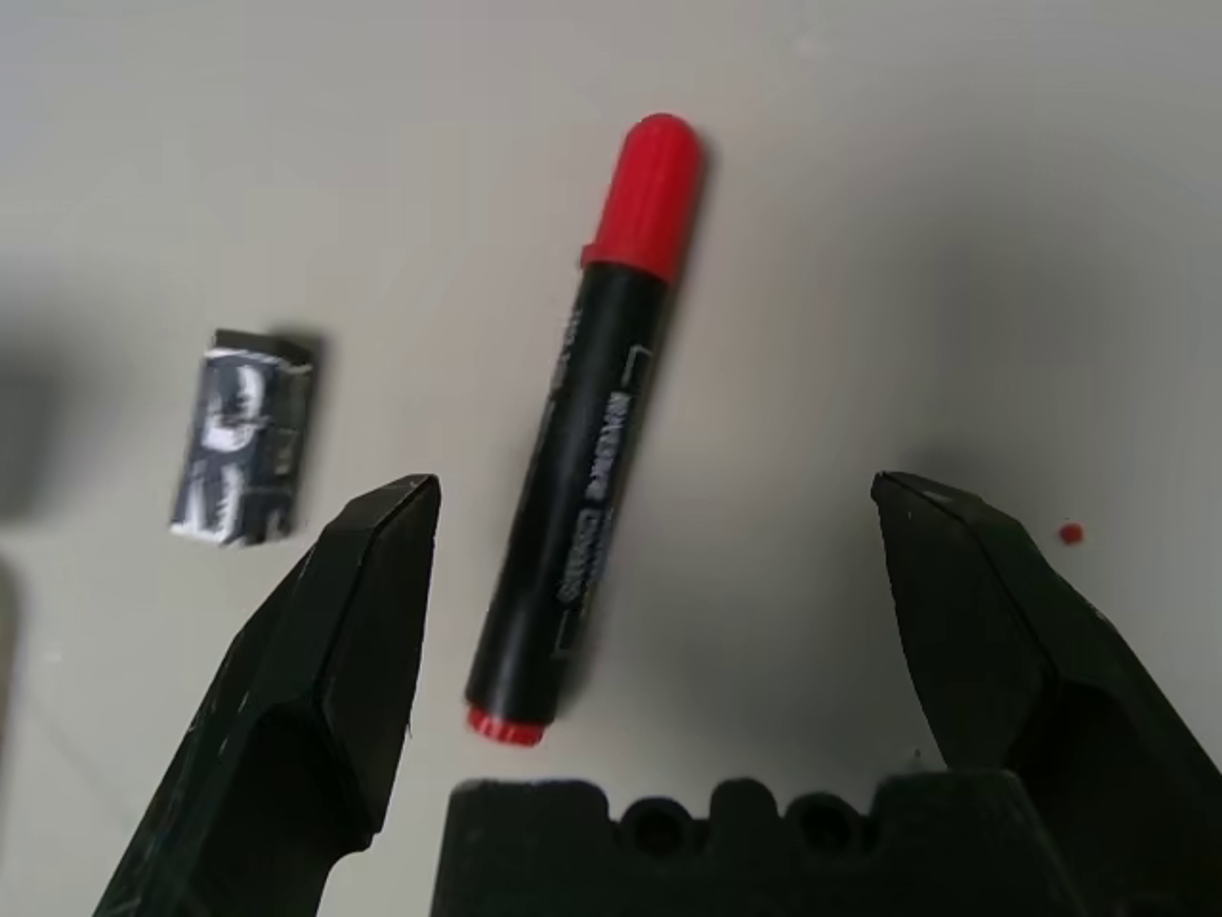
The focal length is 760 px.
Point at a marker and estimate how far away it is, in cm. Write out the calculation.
Position in the image: (583, 440)
Edge pixels: (504, 743), (673, 114)
Size in the image = sqrt((673 - 504)^2 + (743 - 114)^2) = 651 px
True size: about 12.5 cm
Distance from the camera = focal length * true size / size in the image = 760 * 12.5 / 651 = 14.6 cm
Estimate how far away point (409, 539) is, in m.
0.10
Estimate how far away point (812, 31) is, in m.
0.15
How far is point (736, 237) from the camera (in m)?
0.15
